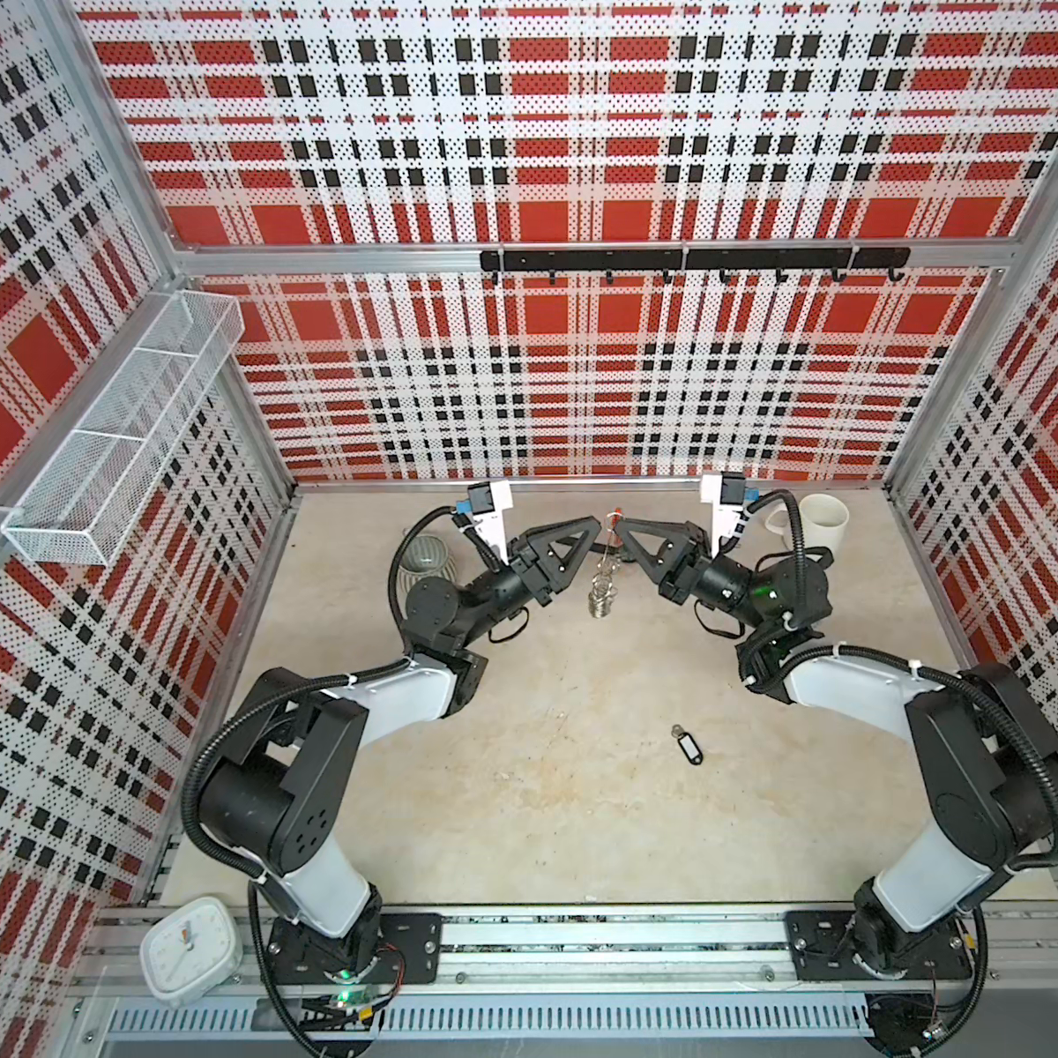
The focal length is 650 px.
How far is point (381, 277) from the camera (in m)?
0.970
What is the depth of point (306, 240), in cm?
91.8
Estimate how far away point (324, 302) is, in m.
0.989
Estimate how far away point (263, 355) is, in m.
1.072
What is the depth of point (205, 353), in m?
0.824
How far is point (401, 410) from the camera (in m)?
1.175
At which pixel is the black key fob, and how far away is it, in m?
(684, 740), 0.909 m
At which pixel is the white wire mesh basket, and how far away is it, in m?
(183, 353), 0.822 m
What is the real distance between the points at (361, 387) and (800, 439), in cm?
81.0
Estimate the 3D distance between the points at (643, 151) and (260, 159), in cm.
49.8
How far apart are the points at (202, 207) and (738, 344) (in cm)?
81.5
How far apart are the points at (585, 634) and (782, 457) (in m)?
0.552
